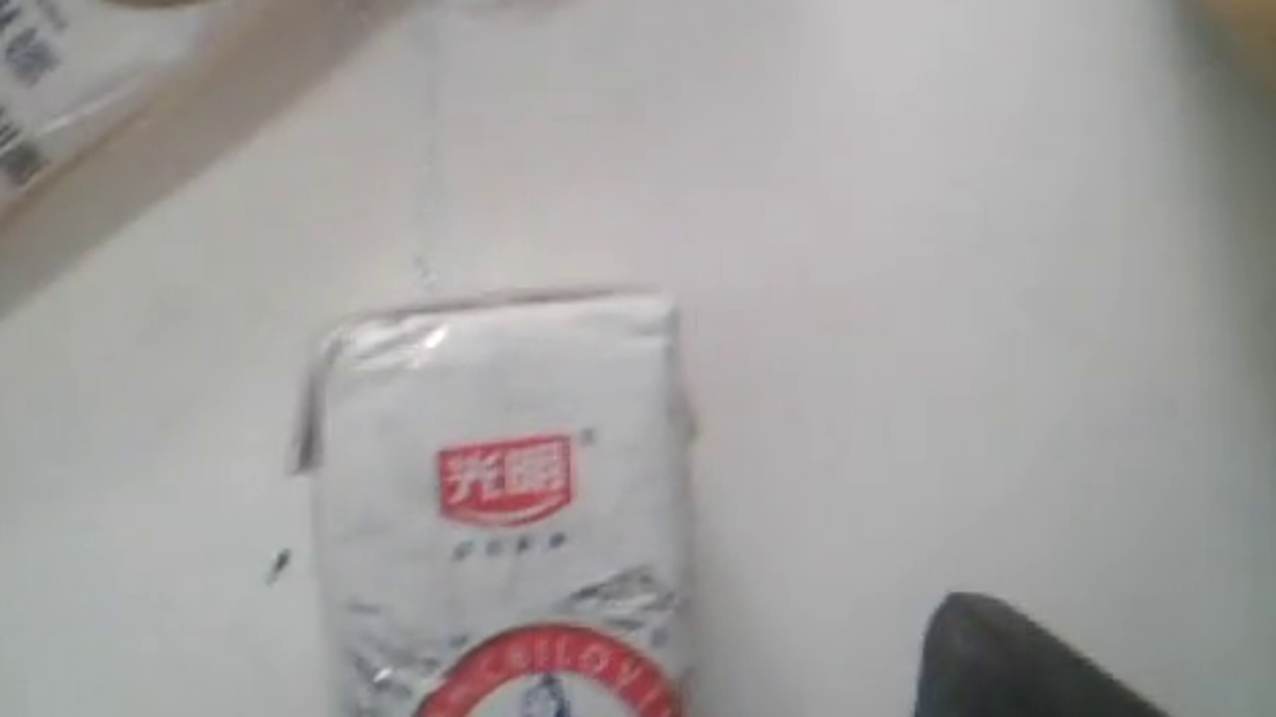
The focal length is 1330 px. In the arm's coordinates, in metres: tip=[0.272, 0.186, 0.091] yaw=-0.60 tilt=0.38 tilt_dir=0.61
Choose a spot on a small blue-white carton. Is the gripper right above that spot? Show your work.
Small blue-white carton: at (517, 650)
Where the gripper would land: (405, 591)
Error right in the picture ≈ 0.013 m
Error up in the picture ≈ -0.007 m
Picture right, in the arm's axes = (cos(yaw), sin(yaw)) = (cos(-0.60), sin(-0.60)) = (0.825, -0.565)
Picture up, in the arm's axes = (-sin(yaw), cos(yaw)) = (0.565, 0.825)
Move = error right · picture right + error up · picture up = 0.013 · (0.825, -0.565) + (-0.007) · (0.565, 0.825) = (0.007, -0.013) m
Goal = tip + move = (0.272, 0.186) + (0.007, -0.013) = (0.279, 0.173) m
Distance to move = √(0.007² + (-0.013)²) = 0.015 m
Lined up (within 0.02 m)? 0.015 < 0.02, so yes
